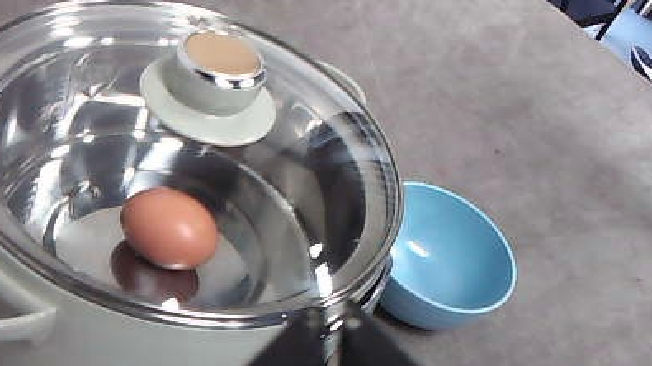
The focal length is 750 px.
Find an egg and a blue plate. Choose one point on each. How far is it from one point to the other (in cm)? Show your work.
Egg: pixel (167, 225), depth ≈ 41.3 cm
Blue plate: pixel (454, 274), depth ≈ 55.8 cm
Difference across the image ≈ 18.8 cm
Depth difference = 55.8 - 41.3 = 14.5 cm
Total distance = sqrt(difference across the image^2 + depth difference^2) = sqrt(18.8^2 + 14.5^2) = 23.7 cm
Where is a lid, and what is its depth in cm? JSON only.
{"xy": [80, 106], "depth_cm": 45.0}
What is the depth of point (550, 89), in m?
0.877
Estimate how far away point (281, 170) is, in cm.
49.8
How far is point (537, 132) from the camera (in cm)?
79.4
